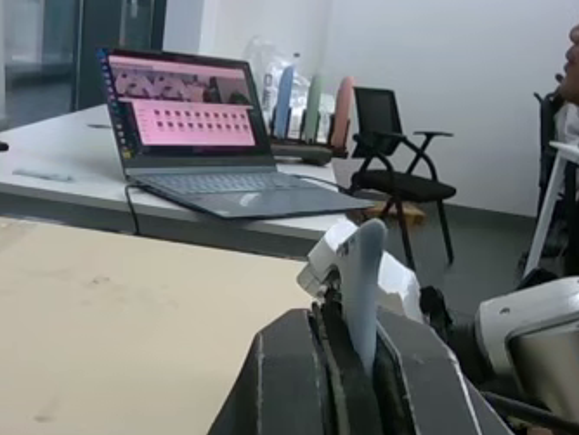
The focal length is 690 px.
The white desk at (85, 188) has a depth from the camera of 102.4 cm.
The strap at (361, 279) has a depth from the camera of 7.8 cm.
The open laptop at (191, 129) has a depth from the camera of 119.6 cm.
Pixel (137, 210) has a depth from the camera of 97.5 cm.
Pixel (169, 130) has a depth from the camera of 116.1 cm.
Pixel (85, 285) has a depth from the camera of 55.6 cm.
Measured from the camera, pixel (229, 222) sits behind pixel (4, 269) by 41.0 cm.
The Euclidean distance from the strap at (361, 279) to the open laptop at (191, 129) measures 114.4 cm.
